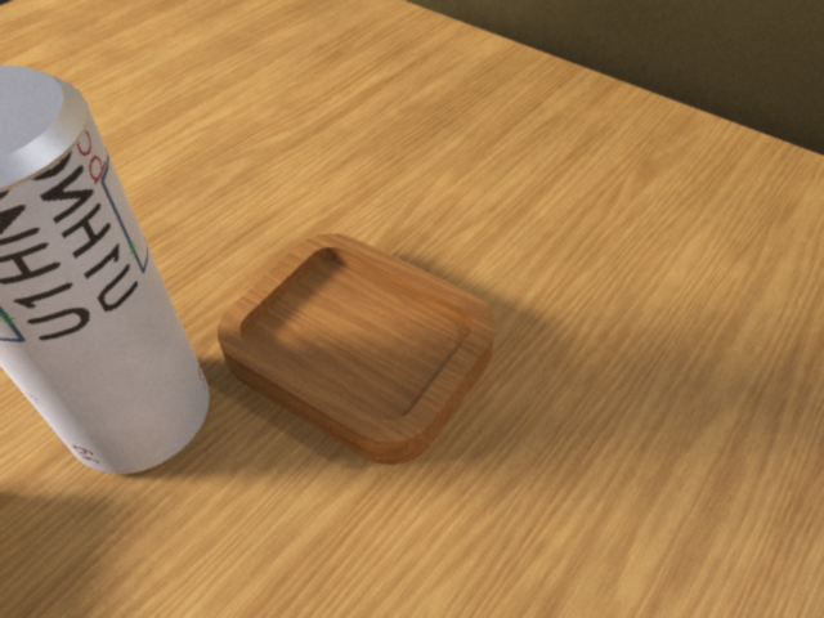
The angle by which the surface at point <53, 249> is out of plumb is 0°.
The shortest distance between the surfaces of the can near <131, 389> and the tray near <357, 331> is 10 mm.
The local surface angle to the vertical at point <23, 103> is 90°.
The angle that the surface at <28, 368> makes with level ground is 90°.
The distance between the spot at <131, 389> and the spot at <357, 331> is 94 mm.
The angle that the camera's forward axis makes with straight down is 40°.
